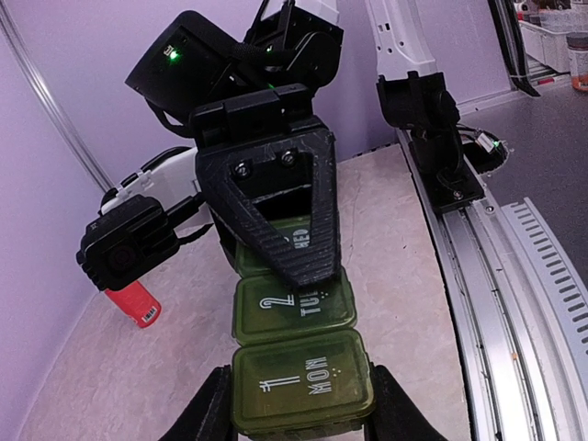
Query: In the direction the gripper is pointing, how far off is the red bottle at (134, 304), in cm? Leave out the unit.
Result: 27.7
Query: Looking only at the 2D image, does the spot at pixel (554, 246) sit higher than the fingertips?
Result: yes
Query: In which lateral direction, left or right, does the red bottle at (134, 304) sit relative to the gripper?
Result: left
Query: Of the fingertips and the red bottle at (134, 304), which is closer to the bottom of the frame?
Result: the fingertips
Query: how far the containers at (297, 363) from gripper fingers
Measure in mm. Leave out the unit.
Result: 11
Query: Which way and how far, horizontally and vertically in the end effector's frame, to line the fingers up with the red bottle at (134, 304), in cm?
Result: 24.2 to the left and 21.8 down
